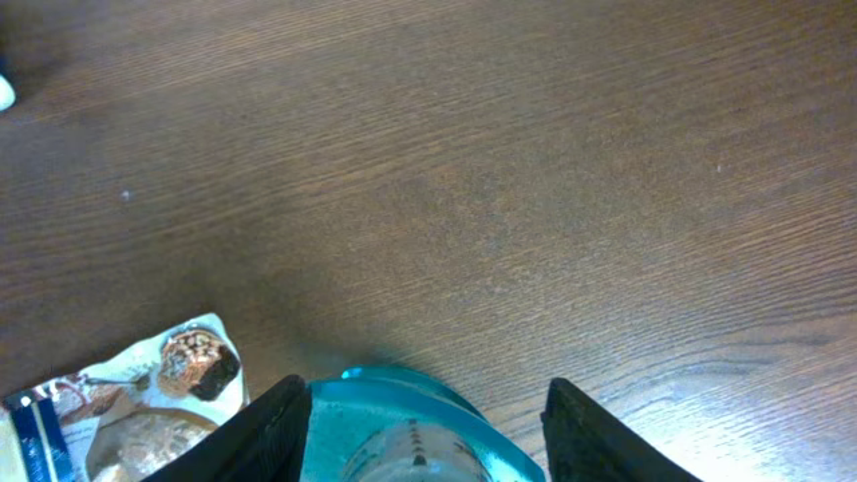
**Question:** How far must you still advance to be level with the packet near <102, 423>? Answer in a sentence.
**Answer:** Moving straight along its axis, the tool tip reaches the level of the packet near <102, 423> after 77 millimeters.

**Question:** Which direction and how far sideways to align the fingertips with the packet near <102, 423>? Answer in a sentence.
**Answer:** The off-center distance of the packet near <102, 423> from the gripper centerline is 154 millimeters to the left.

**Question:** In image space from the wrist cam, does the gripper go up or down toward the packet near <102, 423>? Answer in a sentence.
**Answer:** To face the packet near <102, 423> head-on, the arm should shift in its camera frame down.

